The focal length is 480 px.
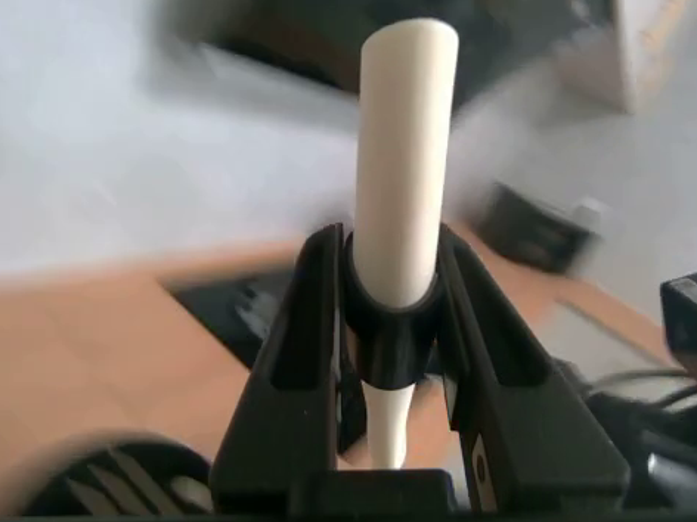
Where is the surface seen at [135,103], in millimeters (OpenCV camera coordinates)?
(-288, -213, 643)

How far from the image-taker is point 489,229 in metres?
1.486

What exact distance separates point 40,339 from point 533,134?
152.1 centimetres

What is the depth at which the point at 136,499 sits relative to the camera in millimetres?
278

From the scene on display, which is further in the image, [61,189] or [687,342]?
[61,189]

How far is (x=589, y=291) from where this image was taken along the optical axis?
146.1 centimetres

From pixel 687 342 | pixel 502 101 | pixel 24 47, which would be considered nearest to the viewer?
pixel 687 342

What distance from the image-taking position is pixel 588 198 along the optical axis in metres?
1.530

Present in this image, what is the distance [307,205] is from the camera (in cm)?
104.3

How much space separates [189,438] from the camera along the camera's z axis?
1.822ft

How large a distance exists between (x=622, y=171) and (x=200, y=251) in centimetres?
128.8

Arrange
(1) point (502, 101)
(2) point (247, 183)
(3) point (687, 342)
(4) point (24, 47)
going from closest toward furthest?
(3) point (687, 342) → (4) point (24, 47) → (2) point (247, 183) → (1) point (502, 101)

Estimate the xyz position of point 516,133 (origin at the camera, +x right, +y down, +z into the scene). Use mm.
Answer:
(531, -407, 1511)

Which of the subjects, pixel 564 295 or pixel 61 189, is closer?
pixel 61 189

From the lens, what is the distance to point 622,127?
145.5 cm

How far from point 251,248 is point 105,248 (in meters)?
0.315

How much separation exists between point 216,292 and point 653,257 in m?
1.305

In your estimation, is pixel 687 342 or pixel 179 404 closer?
pixel 687 342

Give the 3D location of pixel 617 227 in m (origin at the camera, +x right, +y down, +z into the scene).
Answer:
(0.845, -0.105, 1.483)

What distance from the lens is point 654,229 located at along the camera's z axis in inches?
56.12

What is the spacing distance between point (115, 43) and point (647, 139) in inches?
57.28

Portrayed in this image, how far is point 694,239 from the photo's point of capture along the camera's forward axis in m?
1.366

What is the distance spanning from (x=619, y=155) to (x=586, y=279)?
1.313 feet
